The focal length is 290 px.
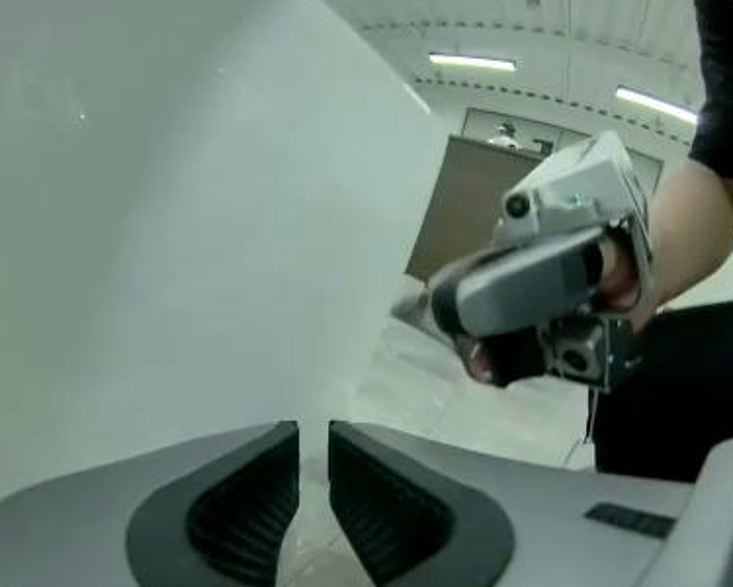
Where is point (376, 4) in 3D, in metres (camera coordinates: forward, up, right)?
(2.861, 3.667, 0.299)

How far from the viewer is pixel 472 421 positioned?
0.785m

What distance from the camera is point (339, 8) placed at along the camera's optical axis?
302.6 cm

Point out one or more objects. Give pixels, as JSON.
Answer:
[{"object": "tub wall", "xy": [32, 161]}]

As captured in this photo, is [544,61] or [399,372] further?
[544,61]

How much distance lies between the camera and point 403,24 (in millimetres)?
3198

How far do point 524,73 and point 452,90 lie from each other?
1.501m

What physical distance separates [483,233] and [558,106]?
5.021 meters

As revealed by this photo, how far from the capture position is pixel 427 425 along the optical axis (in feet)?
2.349

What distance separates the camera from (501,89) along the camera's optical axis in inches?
171.03

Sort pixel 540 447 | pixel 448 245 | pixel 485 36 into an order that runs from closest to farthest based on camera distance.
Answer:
pixel 540 447 < pixel 448 245 < pixel 485 36

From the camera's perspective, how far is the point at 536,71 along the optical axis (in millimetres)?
3416

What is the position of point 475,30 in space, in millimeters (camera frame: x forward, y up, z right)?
(2886, 3199, 1511)

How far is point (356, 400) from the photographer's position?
724 millimetres

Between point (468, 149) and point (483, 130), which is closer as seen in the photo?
point (468, 149)

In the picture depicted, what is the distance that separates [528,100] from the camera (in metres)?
4.284

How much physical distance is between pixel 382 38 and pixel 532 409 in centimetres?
487.5

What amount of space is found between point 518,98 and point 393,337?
17.639ft
